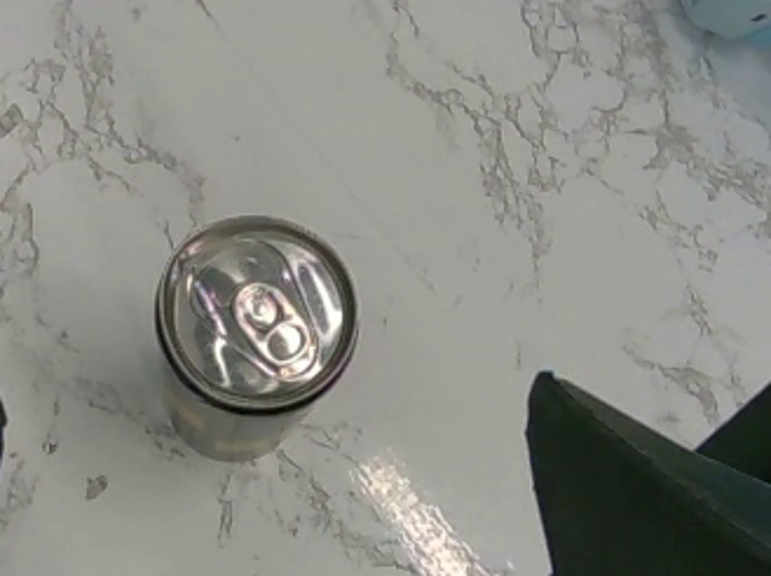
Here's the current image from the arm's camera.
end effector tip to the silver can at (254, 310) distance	10.0 cm
